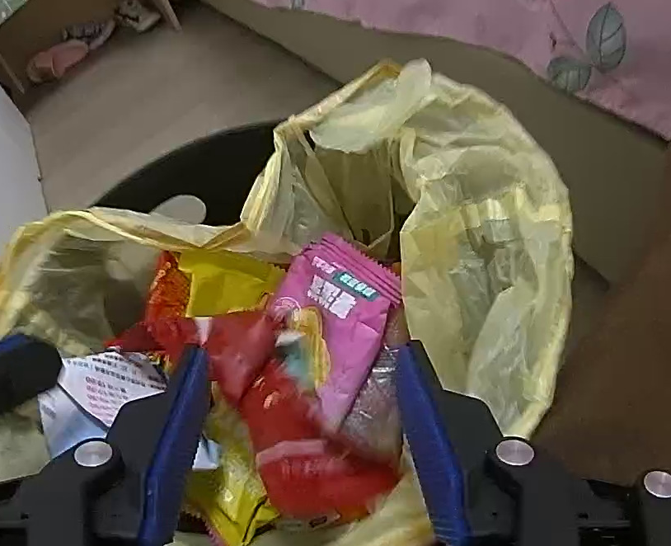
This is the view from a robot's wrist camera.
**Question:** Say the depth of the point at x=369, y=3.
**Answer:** About 65.9 centimeters

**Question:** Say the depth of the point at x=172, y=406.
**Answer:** About 9.7 centimeters

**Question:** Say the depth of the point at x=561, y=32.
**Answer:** About 41.2 centimeters

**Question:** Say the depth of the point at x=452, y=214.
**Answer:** About 17.1 centimeters

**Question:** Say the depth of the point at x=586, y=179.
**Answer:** About 51.6 centimeters

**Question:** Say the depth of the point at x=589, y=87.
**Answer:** About 42.5 centimeters

